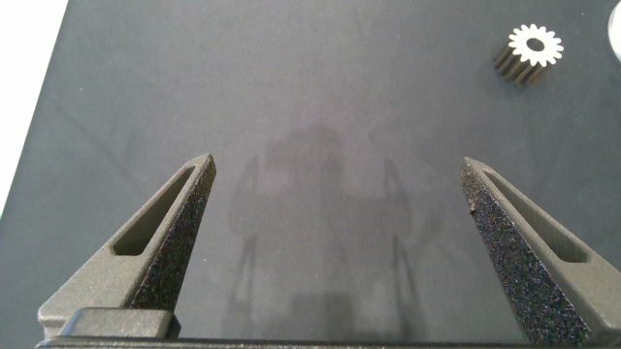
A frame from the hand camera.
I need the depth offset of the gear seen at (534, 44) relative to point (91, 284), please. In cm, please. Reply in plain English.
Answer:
The gear seen at (534, 44) is farther by 19.6 centimeters.
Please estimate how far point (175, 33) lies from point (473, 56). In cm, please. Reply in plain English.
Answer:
Looks like 27.8 centimeters.
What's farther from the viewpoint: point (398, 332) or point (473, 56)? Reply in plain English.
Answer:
That would be point (473, 56).
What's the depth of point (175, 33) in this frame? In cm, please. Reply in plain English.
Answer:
About 29.6 centimeters.
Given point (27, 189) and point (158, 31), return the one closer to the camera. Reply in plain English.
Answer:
The closer one is point (27, 189).
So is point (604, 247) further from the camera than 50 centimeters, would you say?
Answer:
no
